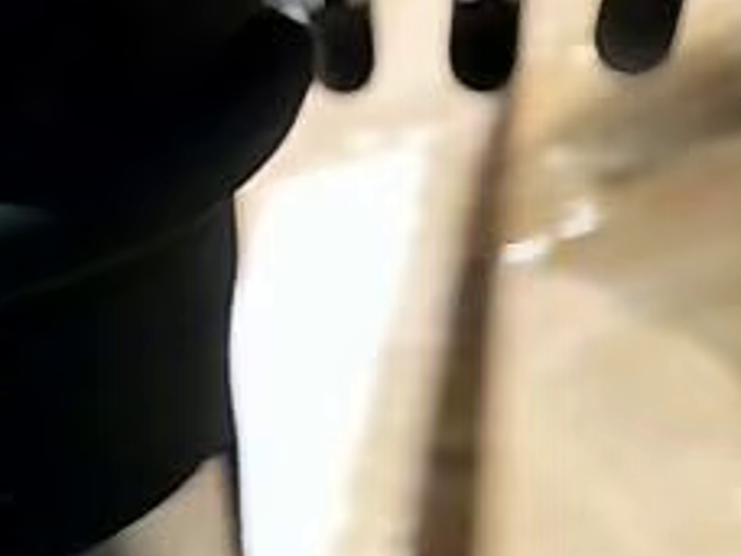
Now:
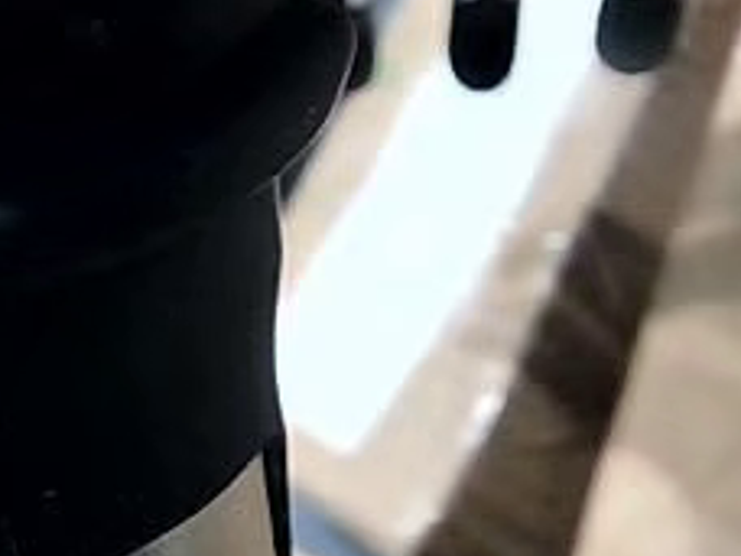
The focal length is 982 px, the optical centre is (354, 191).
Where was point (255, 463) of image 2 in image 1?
on the gripper
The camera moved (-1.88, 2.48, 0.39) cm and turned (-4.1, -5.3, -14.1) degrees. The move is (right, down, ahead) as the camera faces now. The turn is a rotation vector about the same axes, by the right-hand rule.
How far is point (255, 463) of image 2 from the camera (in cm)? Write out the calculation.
Match in image 1: it moves with the camera, so can't triangulate
Estimated depth ≈ 7.1 cm
